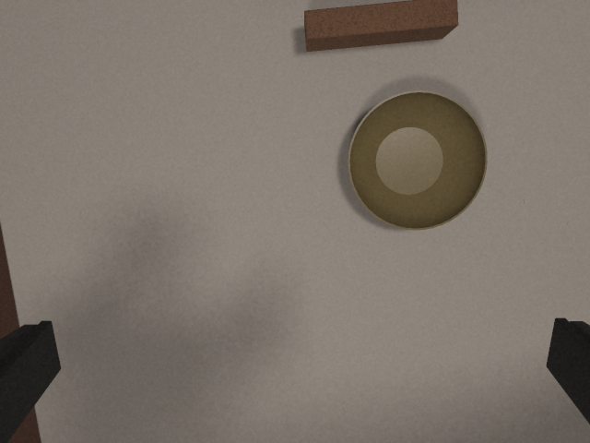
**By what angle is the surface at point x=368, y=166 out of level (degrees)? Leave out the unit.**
35

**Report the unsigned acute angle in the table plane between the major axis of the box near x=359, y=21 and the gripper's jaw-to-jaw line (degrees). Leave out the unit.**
4

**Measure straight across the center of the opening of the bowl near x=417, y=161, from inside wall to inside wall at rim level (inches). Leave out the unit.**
4.1

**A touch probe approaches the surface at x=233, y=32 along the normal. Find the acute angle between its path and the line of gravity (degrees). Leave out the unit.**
0

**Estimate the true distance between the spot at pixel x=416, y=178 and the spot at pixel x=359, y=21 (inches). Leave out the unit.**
5.3

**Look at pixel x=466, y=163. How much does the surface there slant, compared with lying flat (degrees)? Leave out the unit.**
47

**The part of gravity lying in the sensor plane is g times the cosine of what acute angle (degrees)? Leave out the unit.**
83

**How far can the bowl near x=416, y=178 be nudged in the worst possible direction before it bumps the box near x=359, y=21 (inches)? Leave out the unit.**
1.6

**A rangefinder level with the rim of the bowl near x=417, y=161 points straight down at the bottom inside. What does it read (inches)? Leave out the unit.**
1.2

